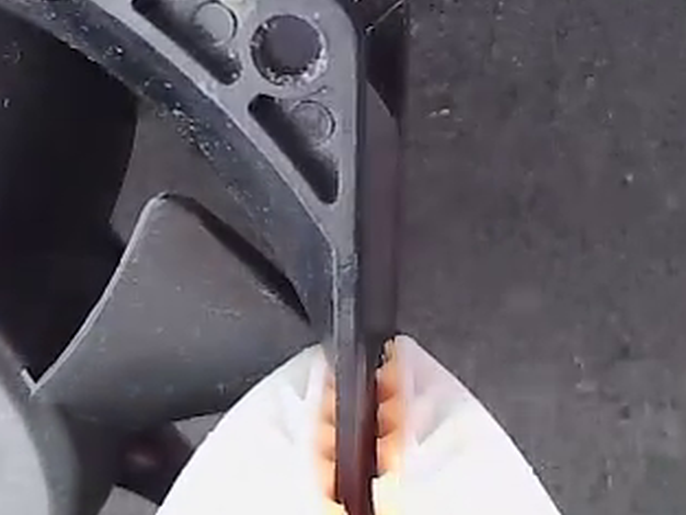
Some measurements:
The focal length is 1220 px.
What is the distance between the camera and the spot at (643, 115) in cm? 17.0
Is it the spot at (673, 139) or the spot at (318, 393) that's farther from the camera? spot at (673, 139)
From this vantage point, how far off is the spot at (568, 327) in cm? 18.5
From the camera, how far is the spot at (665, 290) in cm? 18.1
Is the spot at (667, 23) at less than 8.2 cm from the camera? no
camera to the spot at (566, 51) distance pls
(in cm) 16.7
